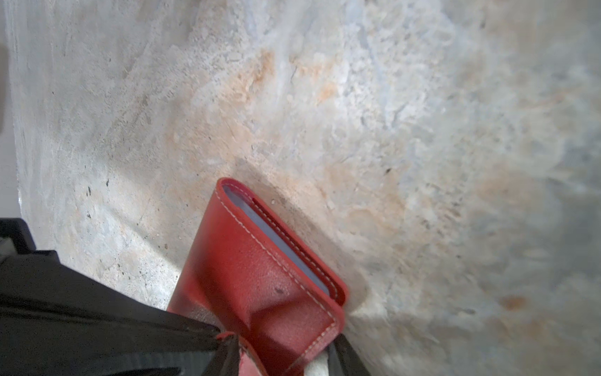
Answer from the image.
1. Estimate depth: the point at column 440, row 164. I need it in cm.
Maybe 7.7 cm.
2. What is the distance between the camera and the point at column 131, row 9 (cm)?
Close to 16.8 cm.
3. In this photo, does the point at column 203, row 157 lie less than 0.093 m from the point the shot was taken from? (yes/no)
No
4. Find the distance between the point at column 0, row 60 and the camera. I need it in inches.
I'd estimate 16.1 in.
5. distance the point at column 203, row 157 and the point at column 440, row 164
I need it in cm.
It comes to 11.5 cm.
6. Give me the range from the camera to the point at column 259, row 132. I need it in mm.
I'd estimate 113 mm.
